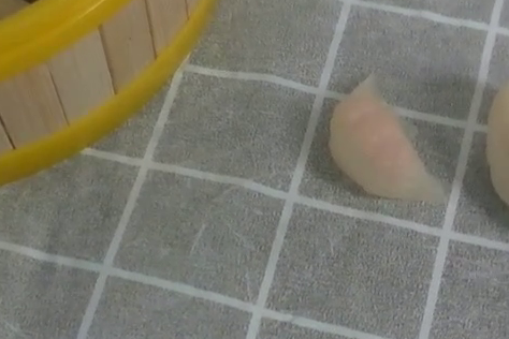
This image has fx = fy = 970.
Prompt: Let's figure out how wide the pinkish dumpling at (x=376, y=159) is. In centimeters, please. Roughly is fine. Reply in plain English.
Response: In reality, the pinkish dumpling at (x=376, y=159) is 2 cm wide.

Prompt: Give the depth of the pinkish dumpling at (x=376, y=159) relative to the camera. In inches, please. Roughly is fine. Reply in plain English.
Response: Along the camera's viewing axis, the pinkish dumpling at (x=376, y=159) is 12 in out.

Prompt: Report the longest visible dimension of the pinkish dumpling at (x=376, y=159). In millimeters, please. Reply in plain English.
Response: The estimated length of the pinkish dumpling at (x=376, y=159) is 37 mm.

